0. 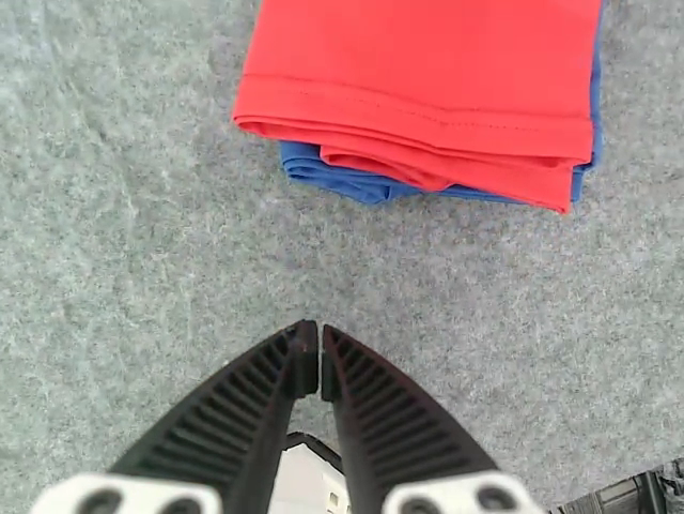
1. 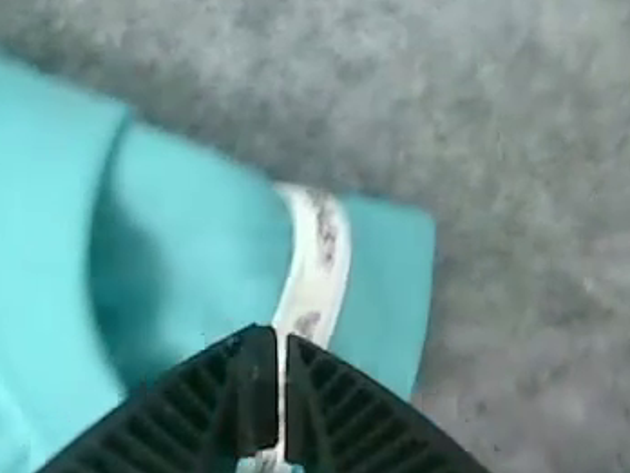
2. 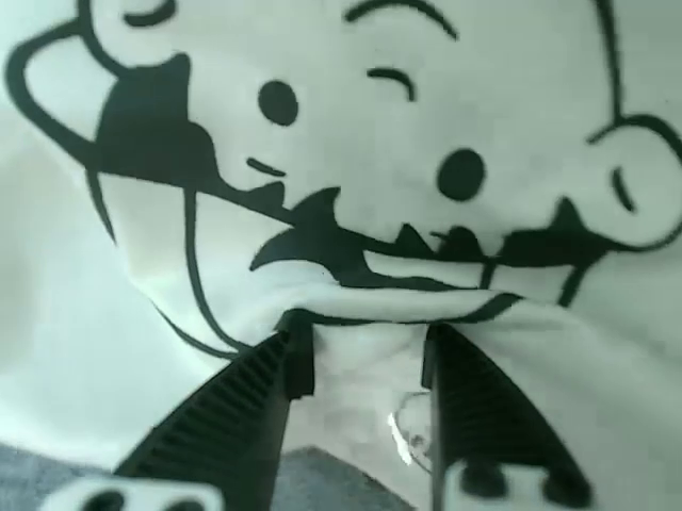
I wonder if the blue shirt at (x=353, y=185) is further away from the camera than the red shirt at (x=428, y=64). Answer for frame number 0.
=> Yes.
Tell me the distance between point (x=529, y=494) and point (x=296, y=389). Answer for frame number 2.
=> 2.4 inches.
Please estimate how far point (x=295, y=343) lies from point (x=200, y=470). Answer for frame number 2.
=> 1.7 inches.
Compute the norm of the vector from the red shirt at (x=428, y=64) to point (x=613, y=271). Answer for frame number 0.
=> 5.9 inches.
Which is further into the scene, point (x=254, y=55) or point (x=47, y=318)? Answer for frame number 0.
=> Point (x=47, y=318).
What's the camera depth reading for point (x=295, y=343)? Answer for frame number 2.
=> 4.8 inches.
